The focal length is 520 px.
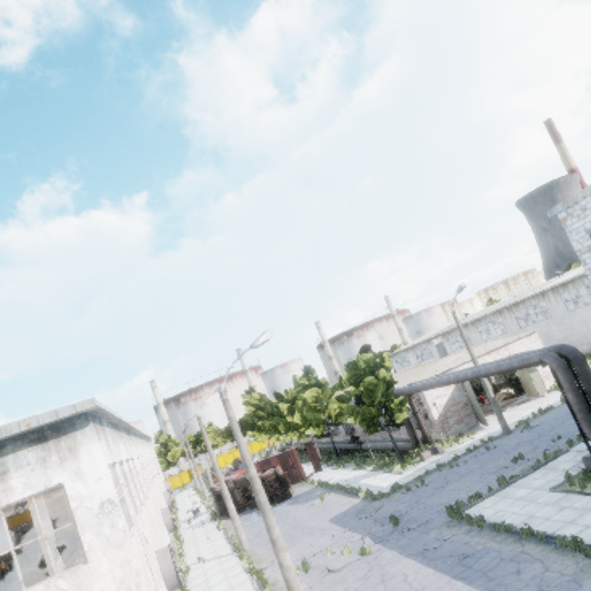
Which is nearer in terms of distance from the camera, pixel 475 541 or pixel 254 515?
pixel 475 541

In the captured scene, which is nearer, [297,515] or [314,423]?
[297,515]

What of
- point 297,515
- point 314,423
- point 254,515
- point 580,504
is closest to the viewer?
point 580,504

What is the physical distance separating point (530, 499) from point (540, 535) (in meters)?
4.22

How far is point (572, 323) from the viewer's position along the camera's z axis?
52612 mm

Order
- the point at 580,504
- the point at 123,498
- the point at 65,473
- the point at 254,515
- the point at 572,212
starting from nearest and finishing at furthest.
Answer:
the point at 65,473 → the point at 580,504 → the point at 123,498 → the point at 572,212 → the point at 254,515

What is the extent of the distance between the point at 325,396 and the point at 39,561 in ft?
112

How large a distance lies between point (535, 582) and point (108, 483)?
13.6m

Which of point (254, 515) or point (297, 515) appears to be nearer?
point (297, 515)

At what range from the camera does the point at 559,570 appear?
14893mm

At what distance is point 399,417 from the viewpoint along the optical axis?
122 feet

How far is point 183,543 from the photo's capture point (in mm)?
43386

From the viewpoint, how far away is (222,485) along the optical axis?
33098 mm

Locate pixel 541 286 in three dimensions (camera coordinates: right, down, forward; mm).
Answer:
(29627, -943, 60240)

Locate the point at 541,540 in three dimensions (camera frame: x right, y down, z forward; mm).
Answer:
(8504, 8445, 17196)

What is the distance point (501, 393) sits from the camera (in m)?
48.0

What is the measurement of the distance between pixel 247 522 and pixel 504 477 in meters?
23.5

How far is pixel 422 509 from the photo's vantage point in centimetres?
2588

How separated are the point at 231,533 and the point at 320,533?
10.6 metres

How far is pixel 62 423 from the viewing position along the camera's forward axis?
57.4 ft

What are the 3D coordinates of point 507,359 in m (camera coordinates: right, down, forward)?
(11.06, 3.36, 26.12)

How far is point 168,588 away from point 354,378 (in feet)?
62.2

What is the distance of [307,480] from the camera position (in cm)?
4704
